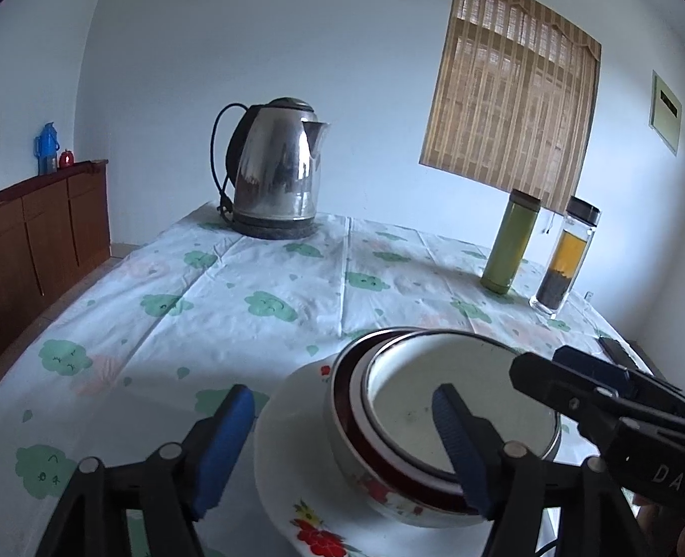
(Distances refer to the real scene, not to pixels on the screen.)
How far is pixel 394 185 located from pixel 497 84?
968 millimetres

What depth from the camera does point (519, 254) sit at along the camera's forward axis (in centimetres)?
47.3

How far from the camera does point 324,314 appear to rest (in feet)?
1.092

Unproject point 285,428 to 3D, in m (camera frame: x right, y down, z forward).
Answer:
(-0.032, 0.081, 0.151)

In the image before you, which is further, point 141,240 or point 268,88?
point 141,240

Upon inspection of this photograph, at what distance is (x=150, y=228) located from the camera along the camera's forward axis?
1860 millimetres

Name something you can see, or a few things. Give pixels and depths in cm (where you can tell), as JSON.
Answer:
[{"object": "white flowered plate", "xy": [310, 533], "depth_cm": 10.1}, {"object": "wooden sideboard", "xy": [25, 238]}, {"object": "green flask", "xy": [509, 242], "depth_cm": 47.1}, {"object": "glass tea bottle", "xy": [563, 261]}, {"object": "steel kettle", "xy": [276, 167], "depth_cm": 48.7}]

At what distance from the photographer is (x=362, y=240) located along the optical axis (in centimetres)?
58.3

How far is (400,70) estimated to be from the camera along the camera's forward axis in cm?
141.8

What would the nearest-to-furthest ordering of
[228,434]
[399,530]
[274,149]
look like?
[228,434] → [399,530] → [274,149]

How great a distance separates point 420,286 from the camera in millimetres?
443

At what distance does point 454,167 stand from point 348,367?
6.023 feet

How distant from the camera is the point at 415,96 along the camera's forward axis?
1.484 metres

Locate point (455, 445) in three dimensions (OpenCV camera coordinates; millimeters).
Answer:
(36, 52, 82)

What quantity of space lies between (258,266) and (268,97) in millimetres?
1525

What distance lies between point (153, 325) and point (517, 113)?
2090mm

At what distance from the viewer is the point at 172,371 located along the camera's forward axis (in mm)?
216

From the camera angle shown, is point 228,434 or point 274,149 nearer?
point 228,434
